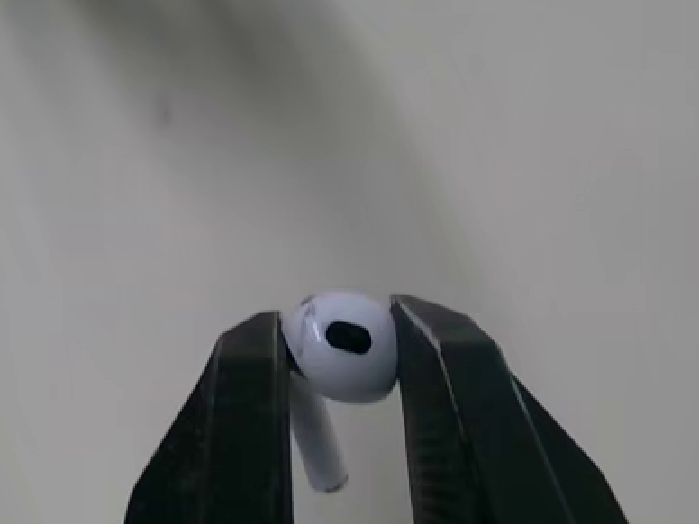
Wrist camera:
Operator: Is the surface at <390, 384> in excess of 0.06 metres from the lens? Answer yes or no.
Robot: Yes
